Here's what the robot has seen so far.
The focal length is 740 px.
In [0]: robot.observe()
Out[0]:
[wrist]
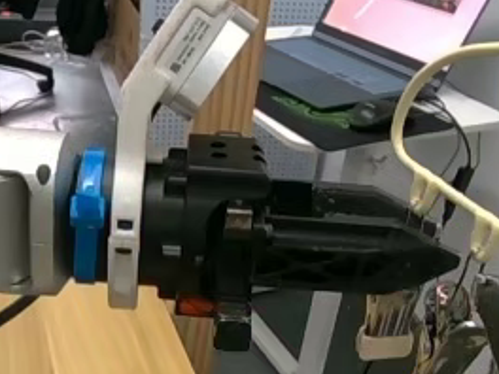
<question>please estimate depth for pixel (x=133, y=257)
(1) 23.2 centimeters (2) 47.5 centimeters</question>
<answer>(1)</answer>
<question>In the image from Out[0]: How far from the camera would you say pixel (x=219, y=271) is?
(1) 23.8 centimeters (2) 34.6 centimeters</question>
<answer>(1)</answer>
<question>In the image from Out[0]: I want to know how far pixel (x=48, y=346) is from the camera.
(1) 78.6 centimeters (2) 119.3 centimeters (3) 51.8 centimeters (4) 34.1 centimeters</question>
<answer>(3)</answer>
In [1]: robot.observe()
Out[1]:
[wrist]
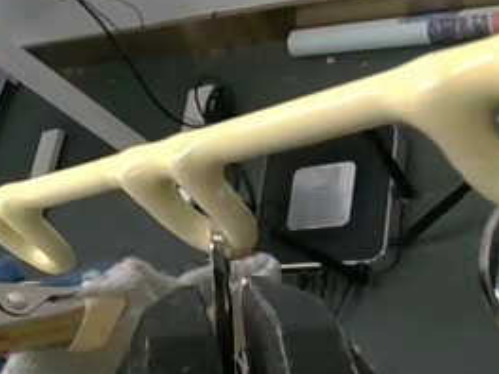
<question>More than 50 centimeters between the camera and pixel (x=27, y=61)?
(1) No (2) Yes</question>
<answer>(2)</answer>
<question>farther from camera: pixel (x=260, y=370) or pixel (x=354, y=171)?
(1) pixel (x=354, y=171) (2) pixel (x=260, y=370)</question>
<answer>(1)</answer>
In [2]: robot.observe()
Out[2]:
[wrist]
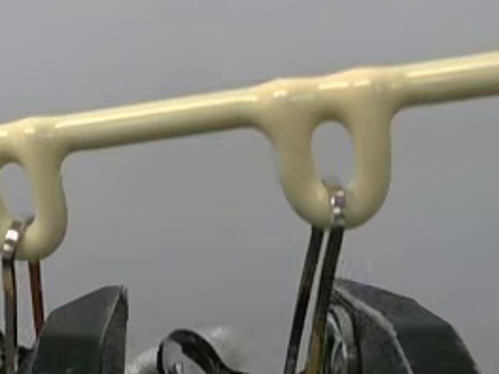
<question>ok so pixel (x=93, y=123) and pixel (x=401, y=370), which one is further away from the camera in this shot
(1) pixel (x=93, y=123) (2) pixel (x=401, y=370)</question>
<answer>(1)</answer>
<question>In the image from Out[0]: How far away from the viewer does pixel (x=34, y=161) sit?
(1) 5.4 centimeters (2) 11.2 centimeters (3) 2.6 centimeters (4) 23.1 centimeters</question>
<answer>(4)</answer>
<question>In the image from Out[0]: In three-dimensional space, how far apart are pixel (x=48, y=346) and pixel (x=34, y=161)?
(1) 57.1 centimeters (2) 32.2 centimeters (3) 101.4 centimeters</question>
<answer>(2)</answer>
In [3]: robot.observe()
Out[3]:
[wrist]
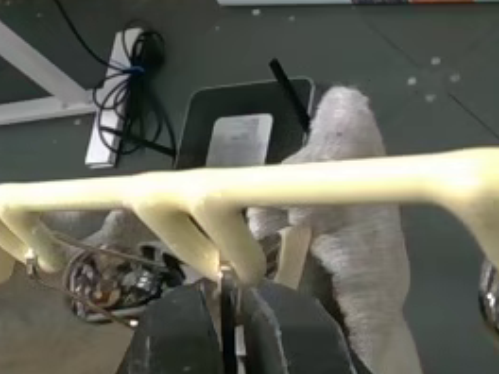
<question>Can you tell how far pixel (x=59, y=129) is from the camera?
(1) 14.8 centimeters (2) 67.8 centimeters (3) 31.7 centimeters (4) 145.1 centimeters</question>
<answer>(4)</answer>
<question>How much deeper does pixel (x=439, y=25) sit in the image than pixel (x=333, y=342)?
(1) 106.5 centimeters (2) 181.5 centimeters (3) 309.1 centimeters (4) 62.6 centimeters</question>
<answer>(1)</answer>
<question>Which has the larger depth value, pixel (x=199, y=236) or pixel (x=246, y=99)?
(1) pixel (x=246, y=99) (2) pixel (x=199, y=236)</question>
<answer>(1)</answer>
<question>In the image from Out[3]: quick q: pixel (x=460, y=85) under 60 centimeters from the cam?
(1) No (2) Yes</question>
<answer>(1)</answer>
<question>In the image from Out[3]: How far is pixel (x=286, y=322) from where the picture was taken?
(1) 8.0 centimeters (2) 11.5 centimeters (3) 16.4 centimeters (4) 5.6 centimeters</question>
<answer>(1)</answer>
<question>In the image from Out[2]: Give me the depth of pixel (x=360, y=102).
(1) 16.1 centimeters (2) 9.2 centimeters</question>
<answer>(2)</answer>
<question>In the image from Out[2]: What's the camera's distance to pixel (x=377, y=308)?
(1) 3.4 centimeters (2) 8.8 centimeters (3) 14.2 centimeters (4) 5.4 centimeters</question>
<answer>(2)</answer>
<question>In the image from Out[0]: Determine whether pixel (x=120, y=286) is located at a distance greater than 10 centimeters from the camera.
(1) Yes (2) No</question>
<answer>(1)</answer>
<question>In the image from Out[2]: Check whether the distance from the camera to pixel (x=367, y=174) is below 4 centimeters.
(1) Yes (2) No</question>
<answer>(2)</answer>
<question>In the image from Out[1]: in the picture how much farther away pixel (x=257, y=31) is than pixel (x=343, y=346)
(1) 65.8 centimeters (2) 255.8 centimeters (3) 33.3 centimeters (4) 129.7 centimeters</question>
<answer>(4)</answer>
